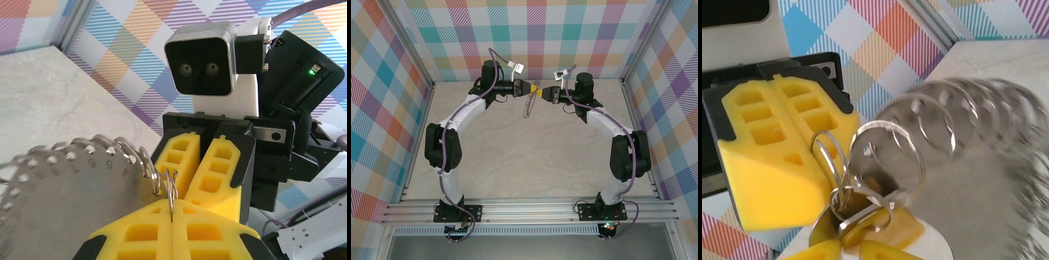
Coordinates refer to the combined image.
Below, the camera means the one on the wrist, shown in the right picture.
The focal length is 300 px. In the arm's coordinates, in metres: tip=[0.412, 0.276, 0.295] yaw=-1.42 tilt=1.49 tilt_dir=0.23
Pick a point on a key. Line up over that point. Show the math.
Key: at (898, 227)
Going straight down, the gripper lands at: (850, 255)
Gap right in the image ≈ 0.016 m
Gap up in the image ≈ 0.005 m
Image right, in the arm's axes = (cos(yaw), sin(yaw)) = (cos(-1.42), sin(-1.42)) = (0.150, -0.989)
Image up, in the arm's axes = (-sin(yaw), cos(yaw)) = (0.989, 0.150)
Move = gap right × image right + gap up × image up = 0.016 × (0.150, -0.989) + 0.005 × (0.989, 0.150) = (0.007, -0.015) m
Target = tip + move = (0.412, 0.276) + (0.007, -0.015) = (0.419, 0.261) m
Length of the move = √(0.007² + (-0.015)²) = 0.017 m
Lined up already (within 0.02 m)? 0.017 < 0.02, so yes
